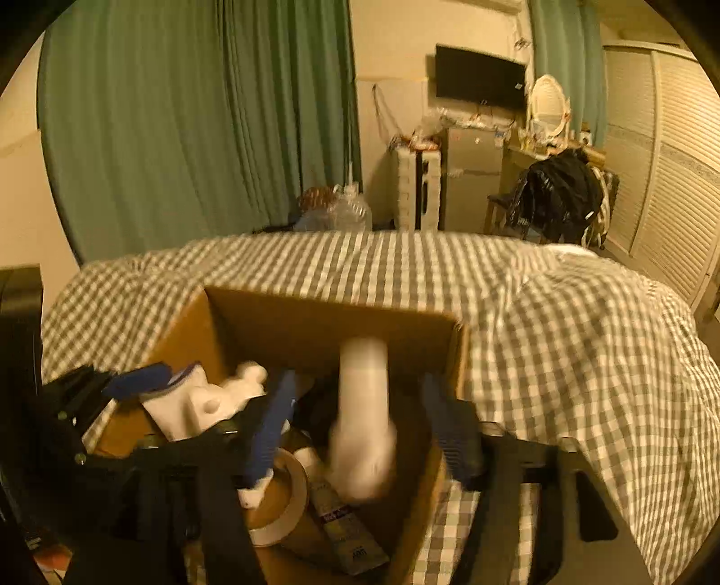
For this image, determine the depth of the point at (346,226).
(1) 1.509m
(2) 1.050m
1
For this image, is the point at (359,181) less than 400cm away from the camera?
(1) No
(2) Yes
2
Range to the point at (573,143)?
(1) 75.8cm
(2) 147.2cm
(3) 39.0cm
2
